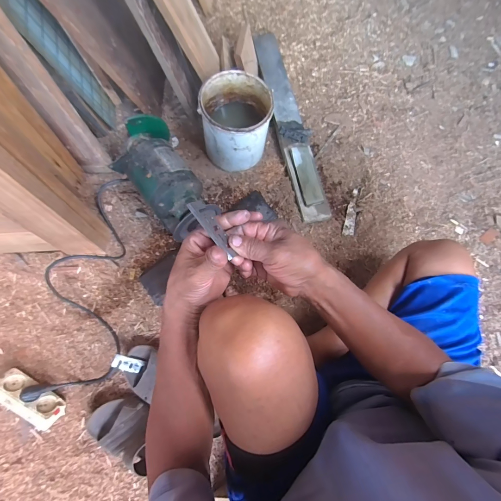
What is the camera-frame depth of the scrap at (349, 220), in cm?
78.3
